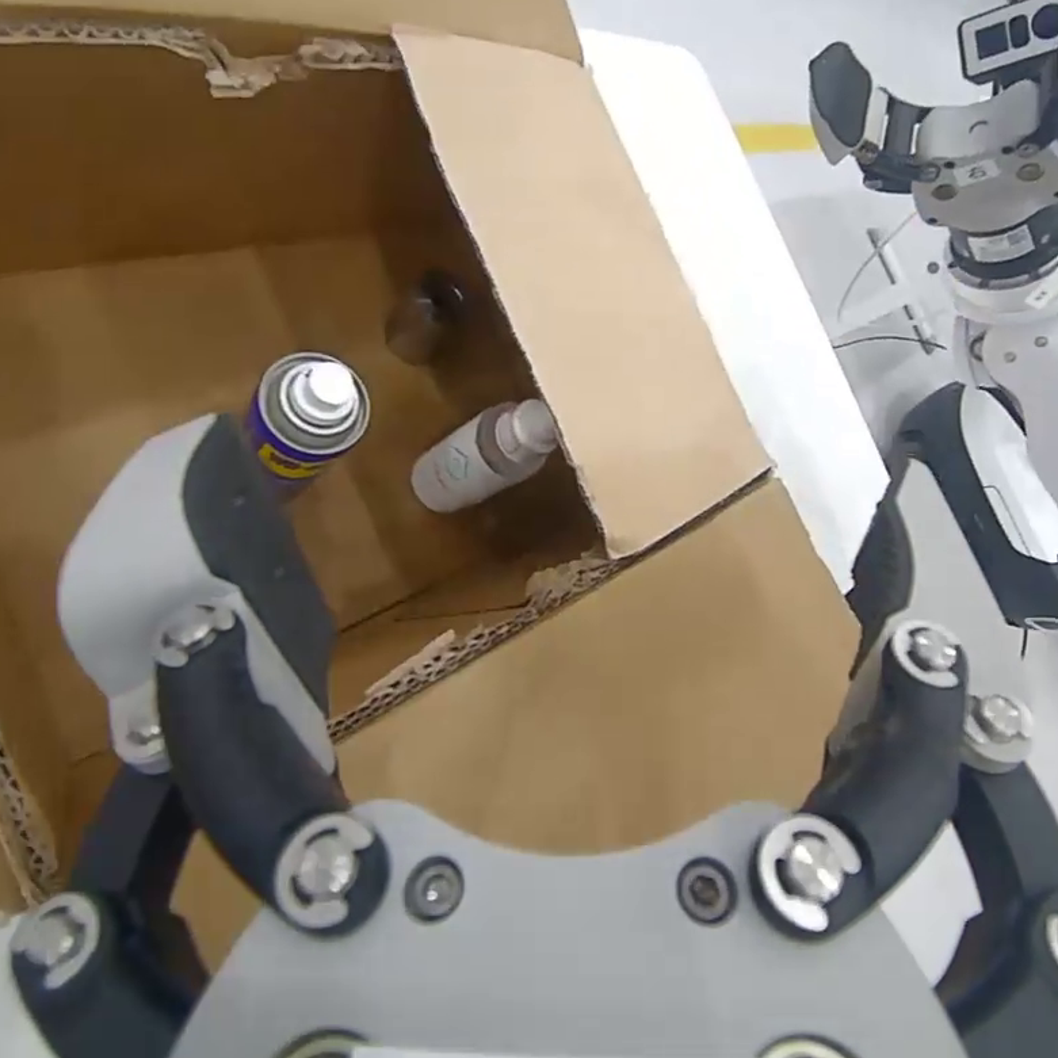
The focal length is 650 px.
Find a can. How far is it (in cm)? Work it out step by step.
Location: (306, 415)
Edges: (271, 367), (339, 458)
Size in pixels = √((339 − 271)² + (458 − 367)²) = 114 px
Physical size ≈ 4.5 cm
Distance from the camera = focal length × physical size ÷ size in pixels = 650 × 4.5 ÷ 114 = 25.7 cm
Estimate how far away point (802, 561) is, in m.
0.305
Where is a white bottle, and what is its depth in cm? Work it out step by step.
Location: (473, 459)
Edges: (467, 421), (502, 490)
Size in pixels = √((502 − 467)² + (490 − 421)²) = 77 px
Physical size ≈ 3.7 cm
Distance from the camera = focal length × physical size ÷ size in pixels = 650 × 3.7 ÷ 77 = 31.2 cm
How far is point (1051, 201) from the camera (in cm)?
31.0
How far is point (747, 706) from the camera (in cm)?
25.5
